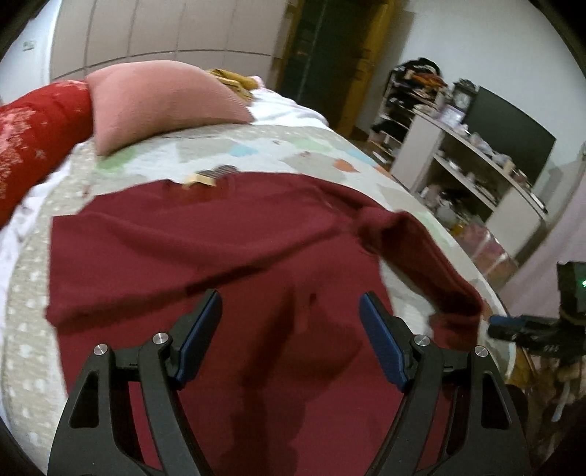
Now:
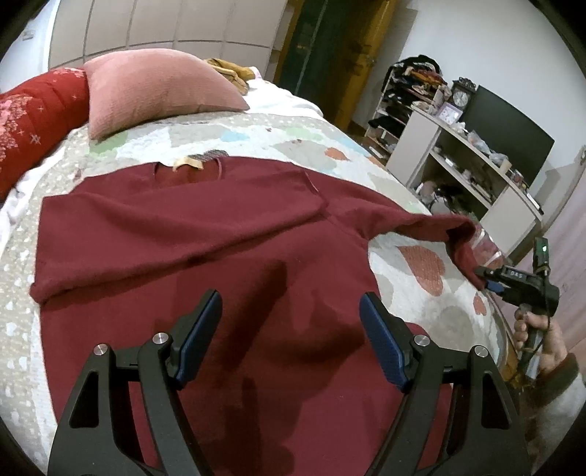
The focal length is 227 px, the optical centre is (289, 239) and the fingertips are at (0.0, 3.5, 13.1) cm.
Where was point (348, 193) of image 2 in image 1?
[360, 208]
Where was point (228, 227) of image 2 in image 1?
[243, 248]
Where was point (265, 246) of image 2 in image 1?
[280, 265]
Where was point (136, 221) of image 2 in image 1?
[151, 244]
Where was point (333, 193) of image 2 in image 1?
[345, 209]
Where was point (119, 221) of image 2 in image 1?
[132, 242]
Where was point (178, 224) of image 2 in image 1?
[192, 245]
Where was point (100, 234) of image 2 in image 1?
[113, 256]
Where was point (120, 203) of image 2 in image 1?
[131, 224]
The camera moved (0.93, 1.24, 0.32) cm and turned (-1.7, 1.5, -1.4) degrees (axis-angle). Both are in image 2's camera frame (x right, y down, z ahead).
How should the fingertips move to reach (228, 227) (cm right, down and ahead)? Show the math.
Match in image 1: (243, 248)
Lens distortion: small
Without the rotation = (243, 248) rotated by (1.7, -1.5, 1.4) degrees = (237, 240)
Disparity in y = 240 - 227 = 13 px
Pixels from centre = 240 - 239 = 1 px
Depth = (focal length * move down - pixels from centre * move ahead) / disparity = (227 * 1.24 - 1 * 0.32) / 13 = (281.48 - 0.32) / 13 = 281.16 / 13 = 21.6 cm
Right of the camera ≈ -6.0 cm
Down from the camera ≈ -1.1 cm
Offset = (right, down, depth) - fingertips = (-6.0, -1.1, 21.6) - (0.0, 3.5, 13.1) = (-6.0, -4.6, 8.5) cm
Between the fingers? no
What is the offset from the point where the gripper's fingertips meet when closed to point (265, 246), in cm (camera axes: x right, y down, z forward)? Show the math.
Match in image 1: (280, 265)
Lens distortion: small
Without the rotation = (280, 265) rotated by (1.7, -1.5, 1.4) degrees = (274, 258)
Disparity in y = 258 - 246 = 12 px
Pixels from centre = 258 - 239 = 19 px
Depth = (focal length * move down - pixels from centre * move ahead) / disparity = (227 * 1.24 - 19 * 0.32) / 12 = (281.48 - 6.08) / 12 = 275.4 / 12 = 22.9 cm
Right of the camera = (x - centre x) * depth / focal length = (265 - 289) * 22.9 / 227 = -2.4 cm
Down from the camera = (y - centre y) * depth / focal length = (246 - 239) * 22.9 / 227 = 0.7 cm
Offset = (right, down, depth) - fingertips = (-2.4, 0.7, 22.9) - (0.0, 3.5, 13.1) = (-2.4, -2.8, 9.8) cm
Between the fingers? no
